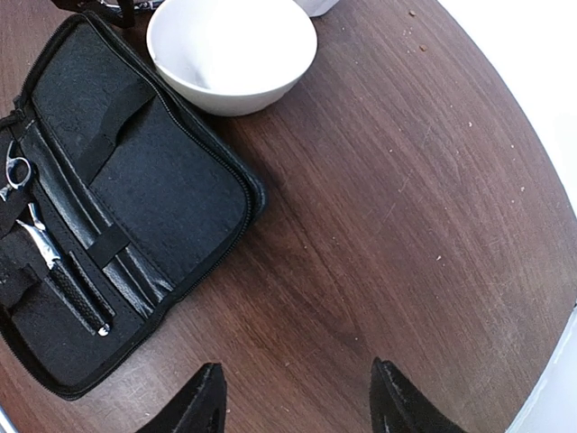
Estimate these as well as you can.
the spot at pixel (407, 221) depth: 252 millimetres
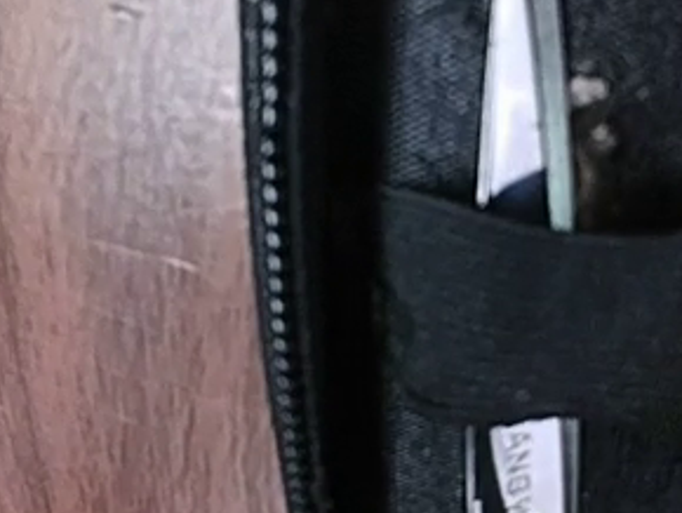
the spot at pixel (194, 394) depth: 86 millimetres
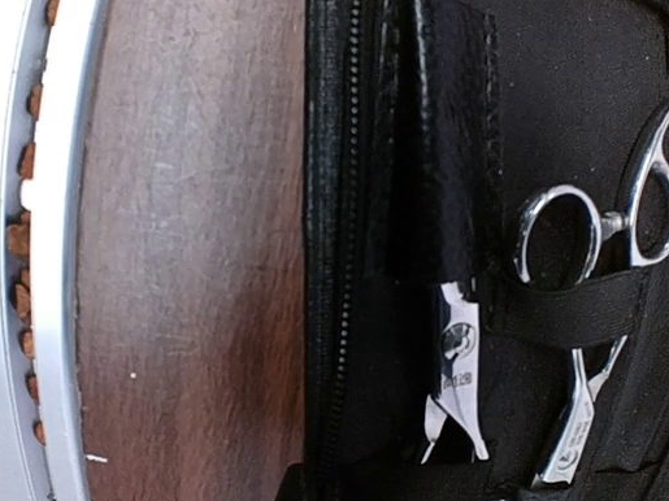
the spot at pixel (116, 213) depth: 87 millimetres
